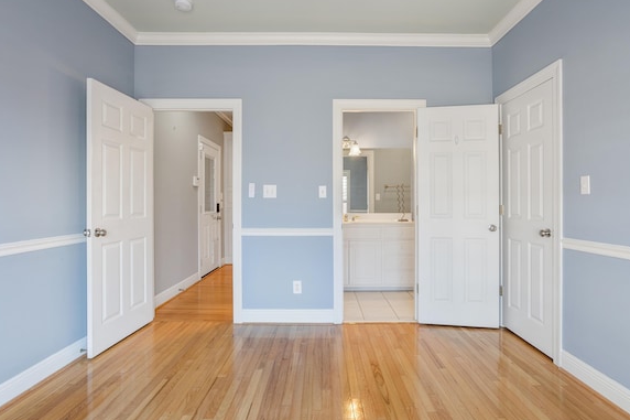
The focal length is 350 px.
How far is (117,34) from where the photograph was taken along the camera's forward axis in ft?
10.0

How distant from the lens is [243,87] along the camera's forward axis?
326 centimetres

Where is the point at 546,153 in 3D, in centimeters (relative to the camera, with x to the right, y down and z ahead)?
(166, -40, 243)

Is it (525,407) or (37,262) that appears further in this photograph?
(37,262)

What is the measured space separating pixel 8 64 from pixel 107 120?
2.18ft

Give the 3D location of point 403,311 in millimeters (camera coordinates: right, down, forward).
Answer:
(910, 1038, 3504)

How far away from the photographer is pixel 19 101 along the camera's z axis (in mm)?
2117

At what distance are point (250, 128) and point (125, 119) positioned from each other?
3.28 ft

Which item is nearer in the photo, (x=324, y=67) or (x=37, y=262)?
(x=37, y=262)

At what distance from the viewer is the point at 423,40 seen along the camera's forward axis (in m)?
3.18

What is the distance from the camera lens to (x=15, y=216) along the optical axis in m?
2.08

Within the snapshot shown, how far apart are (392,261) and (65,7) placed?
151 inches

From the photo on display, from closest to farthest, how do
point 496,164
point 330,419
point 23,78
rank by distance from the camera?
1. point 330,419
2. point 23,78
3. point 496,164

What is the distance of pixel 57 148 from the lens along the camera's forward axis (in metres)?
2.41

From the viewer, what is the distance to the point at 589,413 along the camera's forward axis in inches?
68.1

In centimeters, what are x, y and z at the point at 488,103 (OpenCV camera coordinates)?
(161, -99, 320)

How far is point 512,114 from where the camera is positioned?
2865 millimetres

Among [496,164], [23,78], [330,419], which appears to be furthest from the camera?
[496,164]

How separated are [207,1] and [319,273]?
2.38 m

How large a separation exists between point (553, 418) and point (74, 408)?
251cm

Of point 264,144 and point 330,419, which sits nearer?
point 330,419

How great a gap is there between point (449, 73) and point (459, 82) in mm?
123

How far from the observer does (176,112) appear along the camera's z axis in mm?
4437
